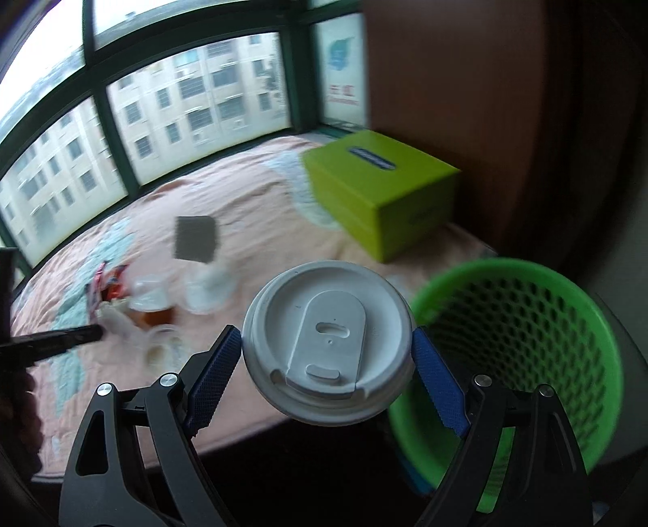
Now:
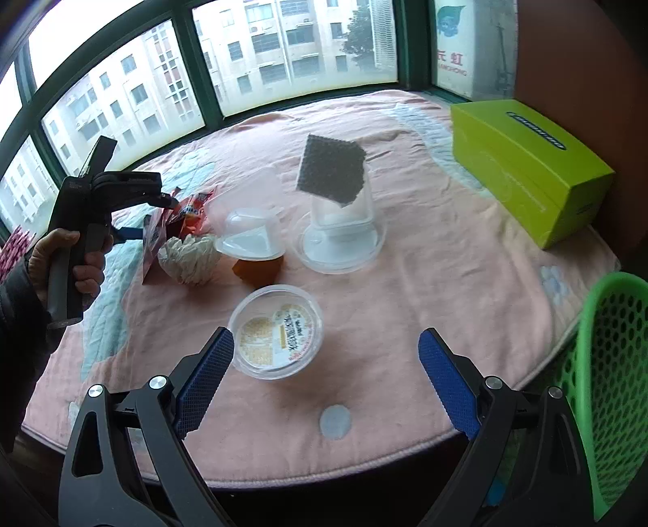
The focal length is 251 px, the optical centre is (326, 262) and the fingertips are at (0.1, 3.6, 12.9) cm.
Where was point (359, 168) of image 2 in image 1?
[214, 235]
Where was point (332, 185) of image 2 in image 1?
[197, 252]
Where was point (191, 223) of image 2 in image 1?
[115, 289]
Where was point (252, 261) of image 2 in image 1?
[153, 312]
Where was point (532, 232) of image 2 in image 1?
[370, 250]
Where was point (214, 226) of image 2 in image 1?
[130, 290]
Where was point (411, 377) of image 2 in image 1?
[247, 378]
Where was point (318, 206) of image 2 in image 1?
[192, 266]
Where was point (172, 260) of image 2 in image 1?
[104, 317]
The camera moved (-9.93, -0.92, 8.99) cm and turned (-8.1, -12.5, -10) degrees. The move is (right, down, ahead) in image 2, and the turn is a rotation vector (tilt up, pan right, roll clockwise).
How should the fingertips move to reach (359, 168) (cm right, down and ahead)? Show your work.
In image 1: (214, 235)
Lens distortion: too large to triangulate
Depth by eye ~ 22.8 cm
Right of the camera ~ 3.2 cm
Down from the camera ~ -9.1 cm
From the fingertips = (right, down, depth) - fingertips = (3.2, -9.1, 22.8) - (0.1, 3.6, 12.9) = (3.1, -12.7, 9.9) cm
Between the fingers? no
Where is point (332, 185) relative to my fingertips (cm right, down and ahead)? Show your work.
In image 1: (197, 252)
Lens distortion: too large to triangulate
Depth by eye ~ 22.6 cm
Right of the camera ~ 0.6 cm
Down from the camera ~ -7.1 cm
From the fingertips = (right, down, depth) - fingertips = (0.6, -7.1, 22.6) - (0.1, 3.6, 12.9) = (0.5, -10.7, 9.7) cm
Between the fingers? no
